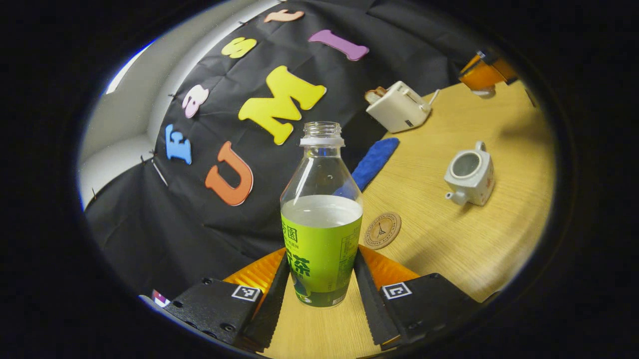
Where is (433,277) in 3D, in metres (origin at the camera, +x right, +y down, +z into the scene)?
(0.068, 0.064, 0.061)

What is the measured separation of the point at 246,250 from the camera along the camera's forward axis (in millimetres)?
735

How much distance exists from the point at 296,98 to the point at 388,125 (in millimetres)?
388

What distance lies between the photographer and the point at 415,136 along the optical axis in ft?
1.28

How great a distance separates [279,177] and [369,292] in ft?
2.11

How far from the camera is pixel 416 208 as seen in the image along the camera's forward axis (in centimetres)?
23.8

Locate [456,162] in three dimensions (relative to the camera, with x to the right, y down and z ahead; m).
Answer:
(0.162, -0.029, 0.137)

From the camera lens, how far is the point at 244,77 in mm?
557

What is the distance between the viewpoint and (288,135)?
0.62 meters

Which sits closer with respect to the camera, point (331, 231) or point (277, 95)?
point (331, 231)

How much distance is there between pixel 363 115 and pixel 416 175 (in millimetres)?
431

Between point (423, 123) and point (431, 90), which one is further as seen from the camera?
point (431, 90)

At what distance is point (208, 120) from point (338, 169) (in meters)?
0.87

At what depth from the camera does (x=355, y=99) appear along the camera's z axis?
0.57m

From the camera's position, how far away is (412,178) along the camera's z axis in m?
0.30

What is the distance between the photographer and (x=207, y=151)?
66.7 centimetres

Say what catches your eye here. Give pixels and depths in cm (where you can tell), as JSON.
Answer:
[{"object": "white teapot", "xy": [469, 171]}, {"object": "green-labelled water bottle", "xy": [322, 234]}, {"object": "round wooden coaster", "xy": [382, 230], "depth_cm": 27.1}]

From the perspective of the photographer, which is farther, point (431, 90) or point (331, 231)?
point (431, 90)
